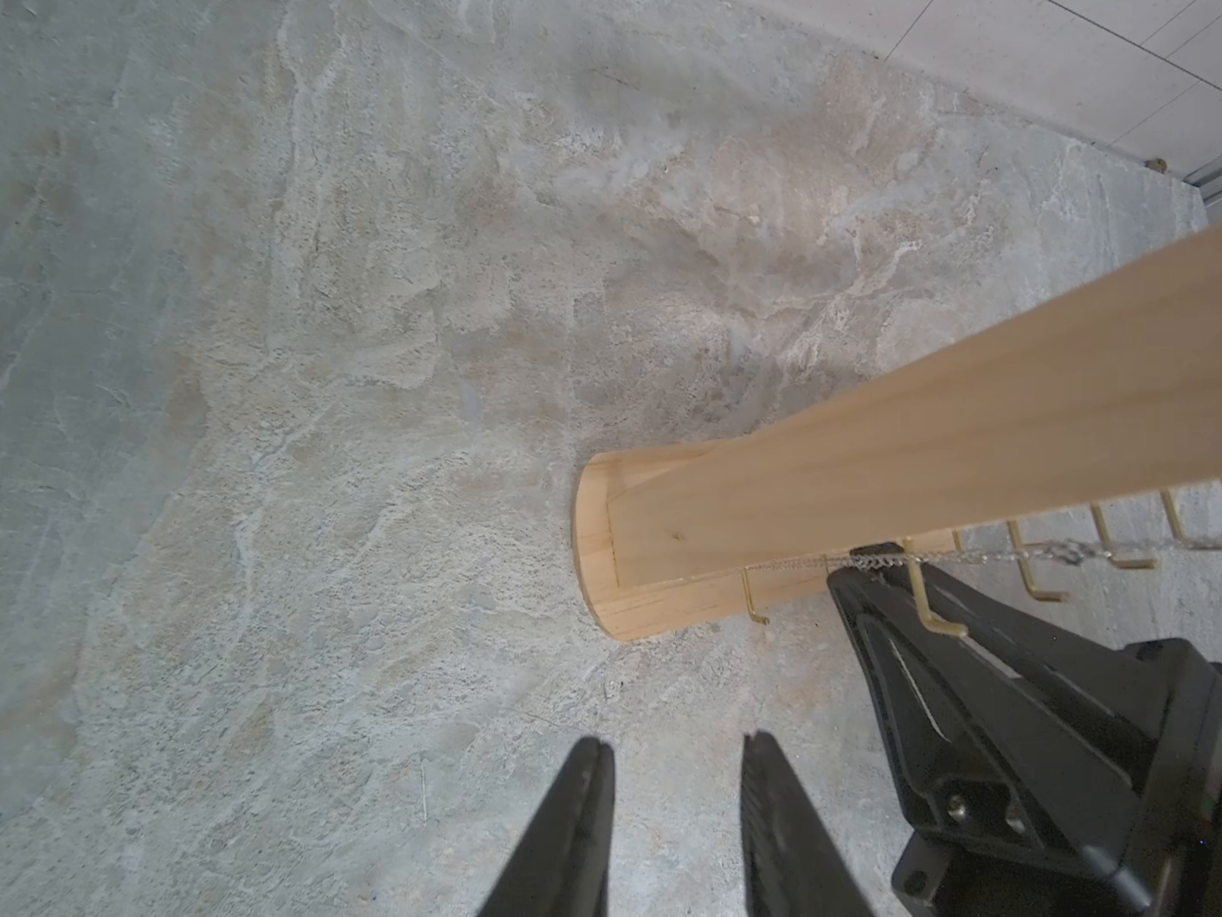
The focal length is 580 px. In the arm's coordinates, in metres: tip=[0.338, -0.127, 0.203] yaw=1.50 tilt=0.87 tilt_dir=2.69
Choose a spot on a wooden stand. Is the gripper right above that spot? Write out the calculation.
Wooden stand: at (1127, 413)
Spot straight below the gripper: (510, 674)
Error right in the image ≈ 0.041 m
Error up in the image ≈ 0.043 m
Image right, in the arm's axes = (cos(yaw), sin(yaw)) = (cos(1.50), sin(1.50)) = (0.071, 0.997)
Image up, in the arm's axes = (-sin(yaw), cos(yaw)) = (-0.997, 0.071)
Move = error right · image right + error up · image up = 0.041 · (0.071, 0.997) + 0.043 · (-0.997, 0.071) = (-0.040, 0.044) m
New position = tip + move = (0.338, -0.127) + (-0.040, 0.044) = (0.298, -0.083) m
Length of the move = √((-0.040)² + 0.044²) = 0.059 m
Lined up (within 0.02 m)? 0.059 ≥ 0.02, so no
